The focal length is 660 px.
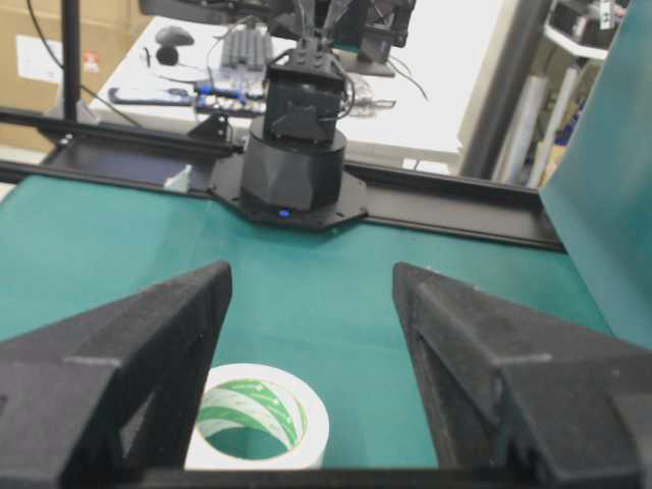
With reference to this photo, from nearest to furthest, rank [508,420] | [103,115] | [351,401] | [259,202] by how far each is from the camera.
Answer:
[508,420]
[351,401]
[259,202]
[103,115]

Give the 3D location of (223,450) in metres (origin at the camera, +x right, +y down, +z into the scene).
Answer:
(-0.066, 0.130, 0.441)

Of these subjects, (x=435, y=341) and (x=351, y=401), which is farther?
(x=351, y=401)

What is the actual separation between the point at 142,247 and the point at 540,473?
23.10 inches

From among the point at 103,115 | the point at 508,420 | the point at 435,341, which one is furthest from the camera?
the point at 103,115

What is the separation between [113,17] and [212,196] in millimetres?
1292

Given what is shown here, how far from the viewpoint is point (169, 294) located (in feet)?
0.40

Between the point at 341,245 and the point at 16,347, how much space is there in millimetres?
610

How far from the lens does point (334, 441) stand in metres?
0.47

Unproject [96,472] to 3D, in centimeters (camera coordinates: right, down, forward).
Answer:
(-2.7, 2.6, 7.9)

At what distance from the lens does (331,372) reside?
0.53 meters

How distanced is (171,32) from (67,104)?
0.49 meters

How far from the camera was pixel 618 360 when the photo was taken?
8.7 cm

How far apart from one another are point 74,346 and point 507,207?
80.6cm

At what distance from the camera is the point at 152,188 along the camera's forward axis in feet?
2.35

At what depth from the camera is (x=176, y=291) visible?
0.403 feet

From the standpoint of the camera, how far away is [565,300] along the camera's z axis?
684mm

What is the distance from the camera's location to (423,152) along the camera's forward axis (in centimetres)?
116.7

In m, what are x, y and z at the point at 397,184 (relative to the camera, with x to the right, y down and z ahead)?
(0.095, -0.090, 0.852)

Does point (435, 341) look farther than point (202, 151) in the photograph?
No

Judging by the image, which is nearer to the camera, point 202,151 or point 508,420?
point 508,420

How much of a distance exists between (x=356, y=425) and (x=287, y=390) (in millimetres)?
83

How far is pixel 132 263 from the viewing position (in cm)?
60.8
